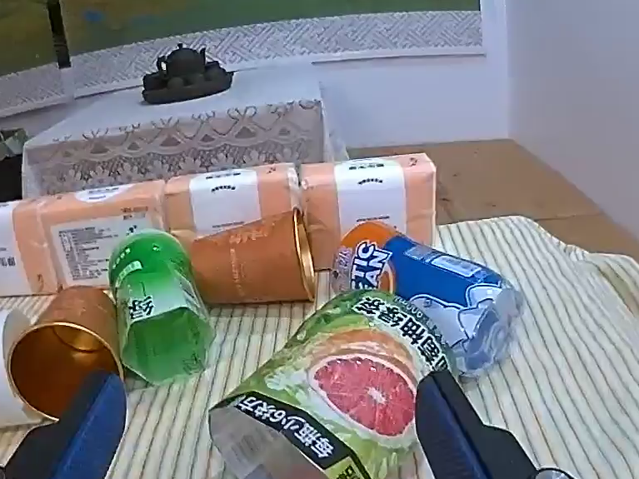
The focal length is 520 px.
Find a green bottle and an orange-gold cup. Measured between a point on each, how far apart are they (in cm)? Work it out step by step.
Green bottle: at (166, 331), depth ≈ 31.6 cm
Orange-gold cup: at (263, 260), depth ≈ 37.6 cm
Offset in the image plane ≈ 7.4 cm
Depth offset = 37.6 - 31.6 = 6.0 cm
Straight-line distance = sqrt(offset in the image plane^2 + depth offset^2) = sqrt(7.4^2 + 6.0^2) = 9.5 cm
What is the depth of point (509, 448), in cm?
7.8
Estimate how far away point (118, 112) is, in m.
1.286
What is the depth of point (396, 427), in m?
0.204
